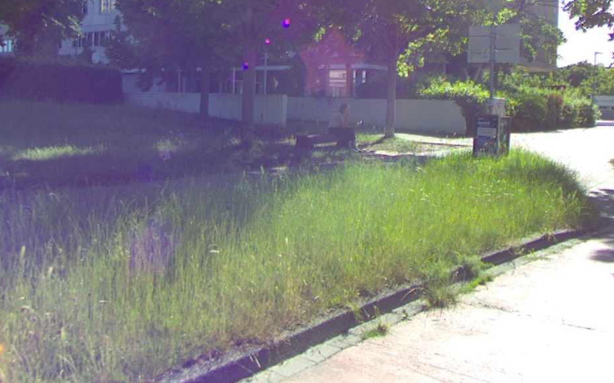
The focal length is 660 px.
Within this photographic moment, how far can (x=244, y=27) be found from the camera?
1474cm

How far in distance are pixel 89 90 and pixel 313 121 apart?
10336 millimetres

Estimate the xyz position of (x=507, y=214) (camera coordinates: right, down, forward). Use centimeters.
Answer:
(210, 21, 761)

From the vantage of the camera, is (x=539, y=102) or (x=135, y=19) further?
(x=539, y=102)

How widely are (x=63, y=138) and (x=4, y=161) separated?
4.87 meters

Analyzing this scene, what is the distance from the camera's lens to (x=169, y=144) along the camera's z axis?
1359cm

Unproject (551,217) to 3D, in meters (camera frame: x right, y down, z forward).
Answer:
(2.87, 0.27, 8.61)

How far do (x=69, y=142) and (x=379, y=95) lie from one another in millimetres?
17196

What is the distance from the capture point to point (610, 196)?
39.1ft

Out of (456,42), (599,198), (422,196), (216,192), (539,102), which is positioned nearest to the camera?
(216,192)

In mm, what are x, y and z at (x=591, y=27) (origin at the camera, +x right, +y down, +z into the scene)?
(6684, -3828, 16717)

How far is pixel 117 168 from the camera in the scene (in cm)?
1029

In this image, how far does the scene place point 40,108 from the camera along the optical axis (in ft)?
74.3

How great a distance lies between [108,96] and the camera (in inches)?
1185

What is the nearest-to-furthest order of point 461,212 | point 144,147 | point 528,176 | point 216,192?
point 216,192 → point 461,212 → point 528,176 → point 144,147

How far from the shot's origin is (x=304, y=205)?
6983 mm

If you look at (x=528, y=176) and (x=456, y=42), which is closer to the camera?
(x=528, y=176)

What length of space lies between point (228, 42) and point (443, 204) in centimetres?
901

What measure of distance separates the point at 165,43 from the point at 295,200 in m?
20.5

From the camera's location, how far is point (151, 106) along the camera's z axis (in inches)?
1087

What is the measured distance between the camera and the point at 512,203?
866cm

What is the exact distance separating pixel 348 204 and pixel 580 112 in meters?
38.1

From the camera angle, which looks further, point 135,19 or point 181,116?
point 181,116
